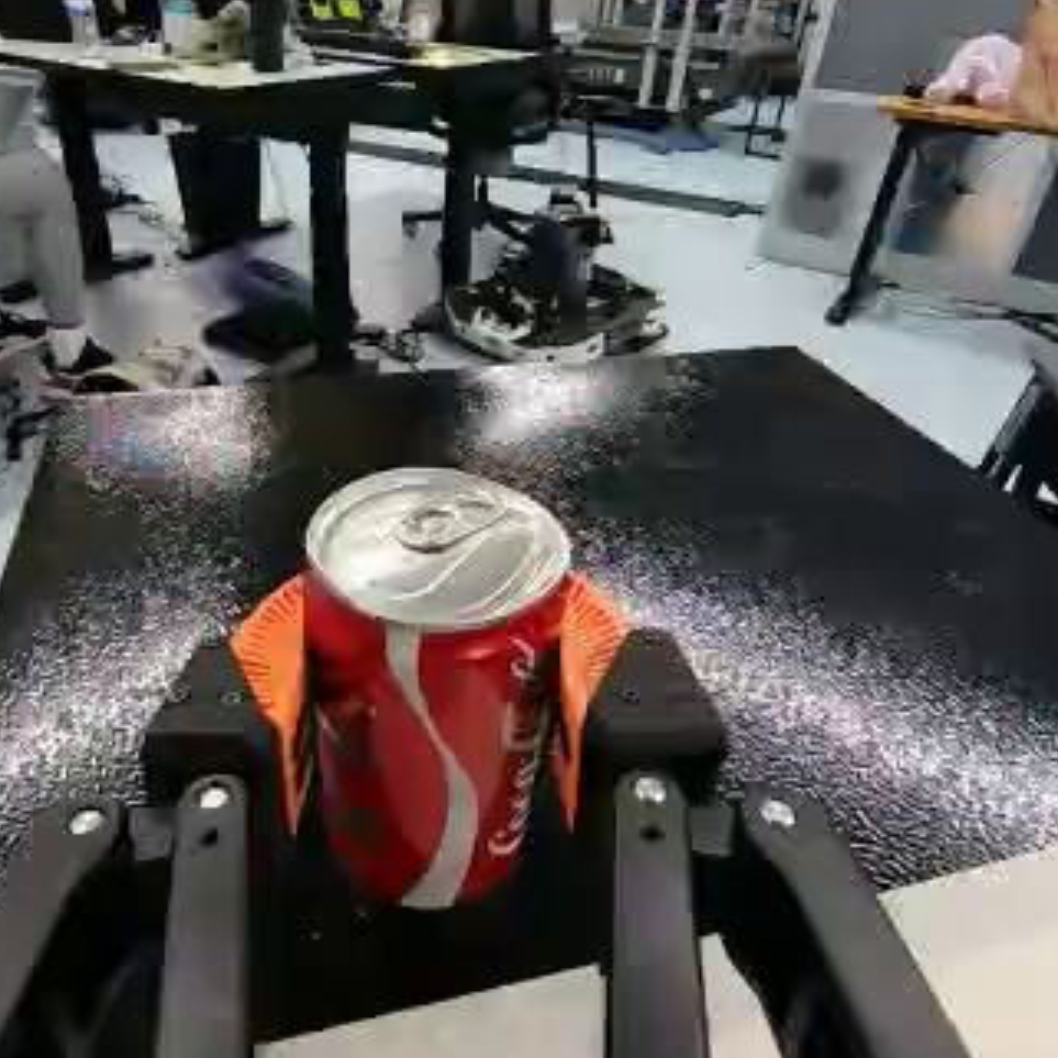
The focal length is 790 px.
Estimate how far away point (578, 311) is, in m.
2.386
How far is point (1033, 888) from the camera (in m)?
0.216
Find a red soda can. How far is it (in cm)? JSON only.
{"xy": [433, 716], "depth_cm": 16.3}
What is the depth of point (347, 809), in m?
0.185
